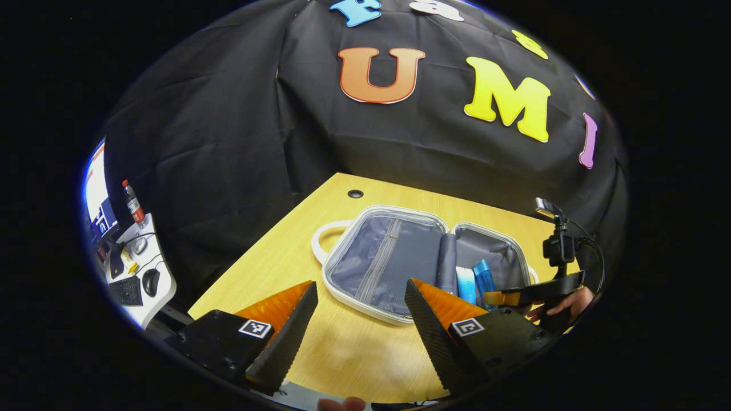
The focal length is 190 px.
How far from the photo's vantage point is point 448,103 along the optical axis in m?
0.45

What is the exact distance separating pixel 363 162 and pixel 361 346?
642 millimetres

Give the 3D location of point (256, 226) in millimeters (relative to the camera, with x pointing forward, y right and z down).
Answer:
(742, -492, 90)

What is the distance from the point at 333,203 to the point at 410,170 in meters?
0.31

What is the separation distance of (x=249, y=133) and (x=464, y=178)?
0.83 meters

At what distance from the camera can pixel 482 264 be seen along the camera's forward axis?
31.9cm

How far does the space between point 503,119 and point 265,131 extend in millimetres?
875

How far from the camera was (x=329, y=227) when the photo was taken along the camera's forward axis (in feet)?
1.23

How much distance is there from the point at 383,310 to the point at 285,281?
0.614 feet

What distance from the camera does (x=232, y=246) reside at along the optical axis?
0.68 m

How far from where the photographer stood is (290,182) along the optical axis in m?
0.79

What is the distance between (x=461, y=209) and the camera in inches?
22.56

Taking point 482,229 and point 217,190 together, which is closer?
point 482,229

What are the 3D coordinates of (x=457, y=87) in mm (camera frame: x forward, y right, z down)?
(397, 299, -442)

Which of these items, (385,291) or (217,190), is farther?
(217,190)

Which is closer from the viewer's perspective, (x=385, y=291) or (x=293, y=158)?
(x=385, y=291)

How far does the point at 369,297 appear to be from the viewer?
24.6 cm

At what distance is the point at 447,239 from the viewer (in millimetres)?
349

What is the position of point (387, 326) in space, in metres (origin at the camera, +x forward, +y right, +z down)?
(0.236, 0.039, 0.215)

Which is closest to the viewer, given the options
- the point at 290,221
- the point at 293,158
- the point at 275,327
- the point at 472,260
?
the point at 275,327

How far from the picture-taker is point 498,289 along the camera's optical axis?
0.946 feet

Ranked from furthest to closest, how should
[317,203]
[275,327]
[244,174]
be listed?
[244,174] → [317,203] → [275,327]

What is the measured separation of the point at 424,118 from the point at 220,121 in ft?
2.38
